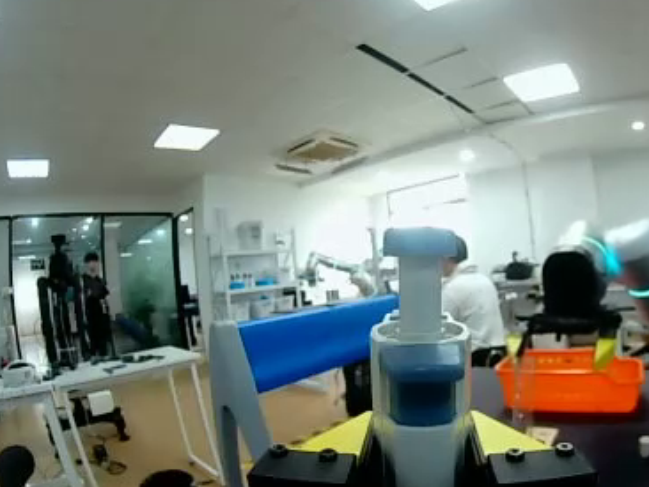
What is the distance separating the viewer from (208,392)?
138.22 inches

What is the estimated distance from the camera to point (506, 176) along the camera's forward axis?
4.996m

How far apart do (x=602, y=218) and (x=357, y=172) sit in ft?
11.545

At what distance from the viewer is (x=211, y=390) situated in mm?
349

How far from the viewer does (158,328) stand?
555.2 cm

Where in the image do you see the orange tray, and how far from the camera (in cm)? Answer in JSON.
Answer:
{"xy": [570, 385], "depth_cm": 53.4}

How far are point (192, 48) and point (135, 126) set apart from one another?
1.413m

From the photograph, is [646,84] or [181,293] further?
[181,293]

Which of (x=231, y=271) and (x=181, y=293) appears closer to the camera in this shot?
(x=231, y=271)

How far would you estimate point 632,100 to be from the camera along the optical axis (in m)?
2.664

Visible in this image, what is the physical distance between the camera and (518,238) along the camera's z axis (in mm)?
4885

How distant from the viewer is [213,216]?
5050 mm

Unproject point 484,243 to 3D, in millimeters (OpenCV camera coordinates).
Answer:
(2358, -19, 5218)

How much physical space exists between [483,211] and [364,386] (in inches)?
173.52

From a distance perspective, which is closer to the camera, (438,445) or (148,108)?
(438,445)

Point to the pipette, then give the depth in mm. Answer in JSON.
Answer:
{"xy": [419, 452], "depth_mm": 82}

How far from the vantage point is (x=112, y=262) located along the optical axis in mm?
5172

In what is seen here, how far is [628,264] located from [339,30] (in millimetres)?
2381

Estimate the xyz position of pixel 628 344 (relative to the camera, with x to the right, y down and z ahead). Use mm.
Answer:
(2948, 981, 2722)

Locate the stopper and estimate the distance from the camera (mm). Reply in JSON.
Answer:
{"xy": [646, 445], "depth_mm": 319}
